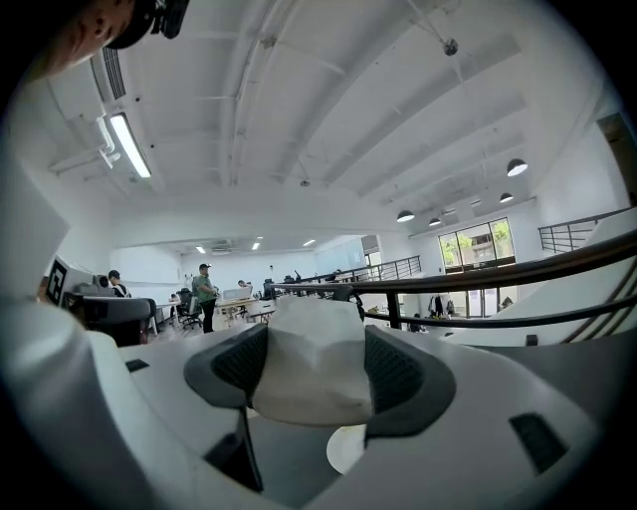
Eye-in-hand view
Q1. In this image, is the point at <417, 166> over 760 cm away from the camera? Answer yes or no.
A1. No

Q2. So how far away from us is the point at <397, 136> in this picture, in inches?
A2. About 108.6 in

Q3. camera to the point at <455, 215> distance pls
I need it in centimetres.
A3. About 516.9 cm

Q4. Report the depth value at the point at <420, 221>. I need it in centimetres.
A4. About 641.7 cm

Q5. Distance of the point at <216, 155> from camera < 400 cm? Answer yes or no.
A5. Yes

